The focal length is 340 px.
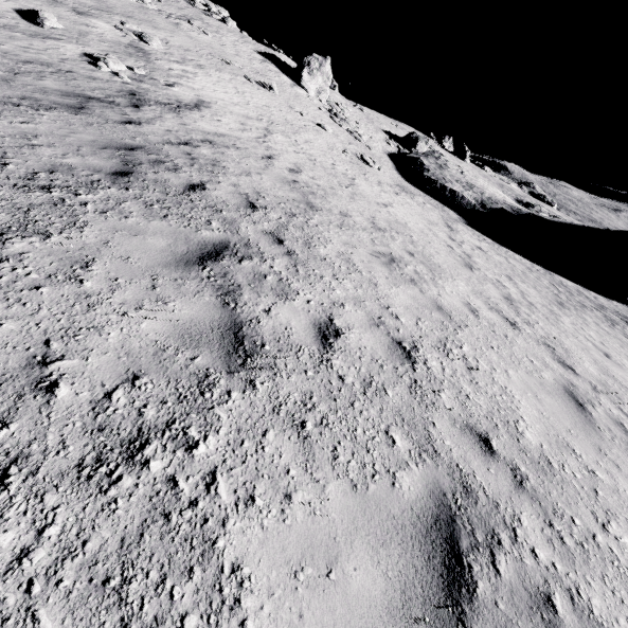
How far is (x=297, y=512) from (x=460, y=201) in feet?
90.6

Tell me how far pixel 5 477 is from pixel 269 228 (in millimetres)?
4827

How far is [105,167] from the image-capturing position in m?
5.69

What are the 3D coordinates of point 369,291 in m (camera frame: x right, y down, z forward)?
(0.90, -0.37, 5.47)

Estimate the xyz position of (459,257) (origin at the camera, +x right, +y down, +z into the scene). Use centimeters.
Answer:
(465, -181, 1074)

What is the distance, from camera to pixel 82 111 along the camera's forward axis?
26.1 feet

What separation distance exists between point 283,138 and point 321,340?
14.4 m

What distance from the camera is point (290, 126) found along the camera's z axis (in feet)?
61.7

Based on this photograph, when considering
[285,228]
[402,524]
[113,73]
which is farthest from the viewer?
[113,73]

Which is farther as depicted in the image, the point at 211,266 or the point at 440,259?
the point at 440,259

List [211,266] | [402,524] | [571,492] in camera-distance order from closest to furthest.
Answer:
[402,524] → [571,492] → [211,266]

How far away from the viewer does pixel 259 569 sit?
6.50 ft

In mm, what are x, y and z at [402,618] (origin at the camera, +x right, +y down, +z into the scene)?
(533, 1818, 2018)

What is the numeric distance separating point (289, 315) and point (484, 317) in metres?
4.57

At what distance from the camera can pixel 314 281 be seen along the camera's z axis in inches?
197

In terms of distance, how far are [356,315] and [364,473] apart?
91.3 inches

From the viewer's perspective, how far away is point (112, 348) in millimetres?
2849

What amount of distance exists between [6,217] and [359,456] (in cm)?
446

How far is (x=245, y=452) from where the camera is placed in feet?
8.25

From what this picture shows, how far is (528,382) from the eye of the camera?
5045 mm

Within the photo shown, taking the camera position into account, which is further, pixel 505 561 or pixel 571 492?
pixel 571 492

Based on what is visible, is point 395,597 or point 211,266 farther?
point 211,266

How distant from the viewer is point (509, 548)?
2.61 meters
